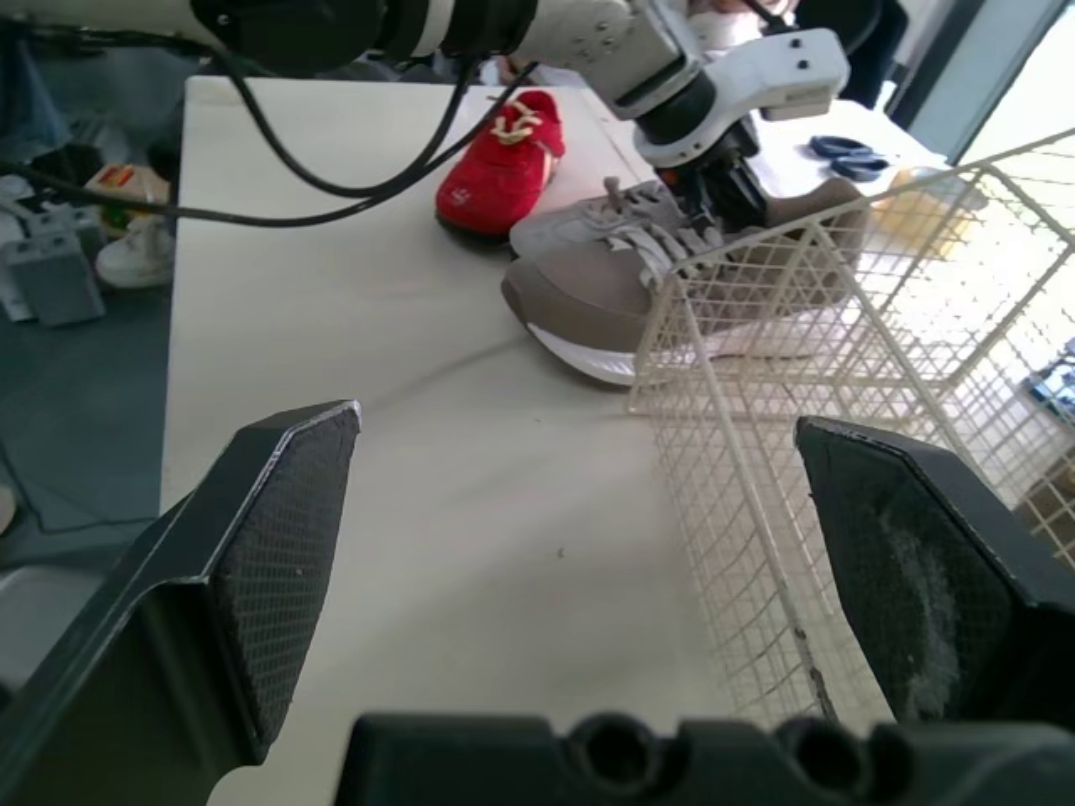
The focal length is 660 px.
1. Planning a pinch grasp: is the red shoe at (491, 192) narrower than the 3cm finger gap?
No.
